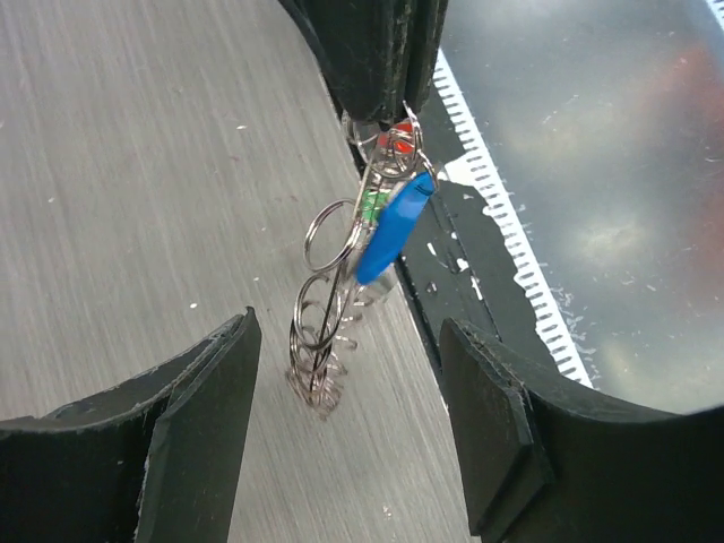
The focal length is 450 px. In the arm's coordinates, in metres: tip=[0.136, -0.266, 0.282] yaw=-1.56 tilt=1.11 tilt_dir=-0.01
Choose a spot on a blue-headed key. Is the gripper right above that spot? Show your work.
Blue-headed key: pixel (396, 223)
Where the gripper would land: (341, 360)
Offset right in the image ≈ 0.011 m
Offset up in the image ≈ 0.027 m
Image right, in the arm's axes = (cos(yaw), sin(yaw)) = (cos(-1.56), sin(-1.56)) = (0.011, -1.000)
Image up, in the arm's axes = (-sin(yaw), cos(yaw)) = (1.000, 0.011)
Move = offset right × image right + offset up × image up = 0.011 × (0.011, -1.000) + 0.027 × (1.000, 0.011) = (0.027, -0.011) m
Target = tip + move = (0.136, -0.266) + (0.027, -0.011) = (0.163, -0.277) m
Distance to move = √(0.027² + (-0.011)²) = 0.029 m
Lined up (within 0.02 m)? 0.029 ≥ 0.02, so no
